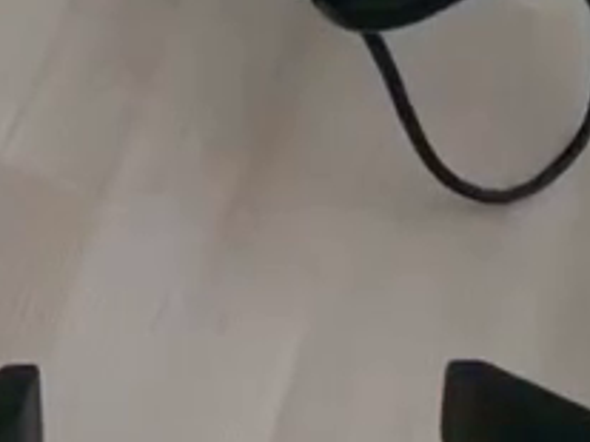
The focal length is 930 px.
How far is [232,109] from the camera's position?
39.9 cm

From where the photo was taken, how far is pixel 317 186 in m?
0.40

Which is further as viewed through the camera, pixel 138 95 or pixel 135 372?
pixel 138 95

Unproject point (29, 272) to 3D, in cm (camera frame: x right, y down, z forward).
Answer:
(-10.5, 2.0, 36.0)

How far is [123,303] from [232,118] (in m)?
0.09

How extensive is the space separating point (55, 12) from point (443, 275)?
0.647 ft

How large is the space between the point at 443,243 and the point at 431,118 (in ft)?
0.18

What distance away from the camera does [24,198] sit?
0.37 m

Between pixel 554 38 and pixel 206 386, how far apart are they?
228 millimetres

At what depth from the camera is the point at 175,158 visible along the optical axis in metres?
0.39

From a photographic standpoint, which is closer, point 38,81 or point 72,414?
point 72,414

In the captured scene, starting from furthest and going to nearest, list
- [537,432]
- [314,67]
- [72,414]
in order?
[314,67] → [72,414] → [537,432]

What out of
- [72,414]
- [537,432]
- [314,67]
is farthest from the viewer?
[314,67]

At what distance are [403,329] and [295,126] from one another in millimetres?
96

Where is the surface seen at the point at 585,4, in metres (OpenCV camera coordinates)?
(0.133, -0.100, 0.458)

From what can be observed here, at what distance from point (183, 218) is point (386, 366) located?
102mm

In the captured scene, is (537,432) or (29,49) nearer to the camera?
(537,432)

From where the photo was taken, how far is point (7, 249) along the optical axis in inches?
14.15

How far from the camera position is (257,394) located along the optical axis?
370mm

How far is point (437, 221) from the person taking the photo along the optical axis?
1.344 feet

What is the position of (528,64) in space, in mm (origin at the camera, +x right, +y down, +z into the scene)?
(103, -70, 442)

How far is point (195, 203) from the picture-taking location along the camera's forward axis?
38.4cm

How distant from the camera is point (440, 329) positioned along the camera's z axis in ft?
1.30
